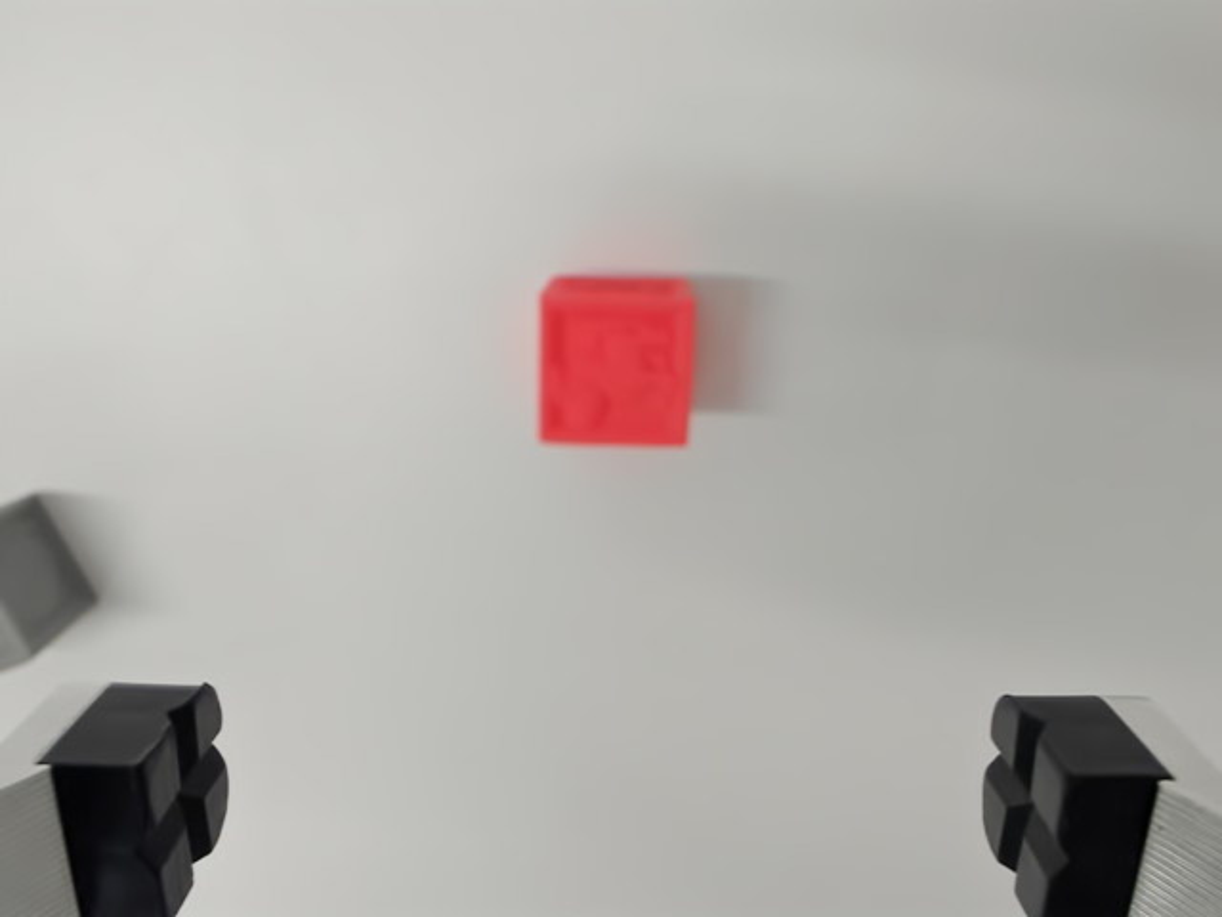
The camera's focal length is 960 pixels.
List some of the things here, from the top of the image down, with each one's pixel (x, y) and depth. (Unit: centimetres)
1. red cube: [617, 365], 33.9 cm
2. gray block: [42, 587], 39.1 cm

